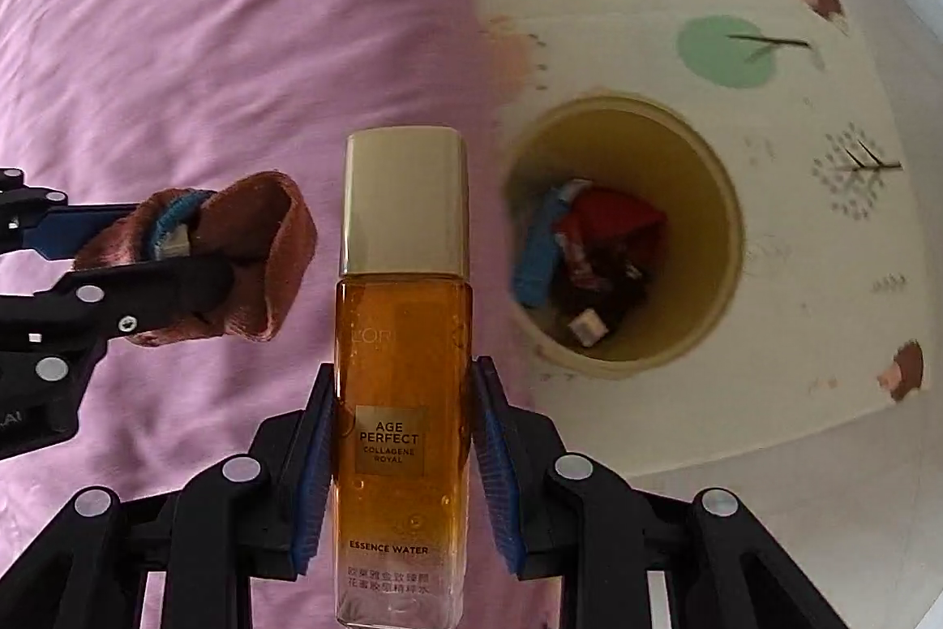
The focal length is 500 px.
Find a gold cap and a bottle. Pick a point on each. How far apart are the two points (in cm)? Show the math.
Gold cap: at (407, 176), depth ≈ 11.2 cm
Bottle: at (403, 351), depth ≈ 10.3 cm
Gap in the image plane ≈ 3.8 cm
Depth gap = 11.2 - 10.3 = 0.9 cm
Total distance = sqrt(gap in the image plane^2 + depth gap^2) = sqrt(3.8^2 + 0.9^2) = 3.9 cm
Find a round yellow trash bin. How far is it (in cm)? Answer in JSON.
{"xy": [628, 143], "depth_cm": 54.2}
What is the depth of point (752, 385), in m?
0.637
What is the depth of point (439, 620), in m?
0.089
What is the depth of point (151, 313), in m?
0.120
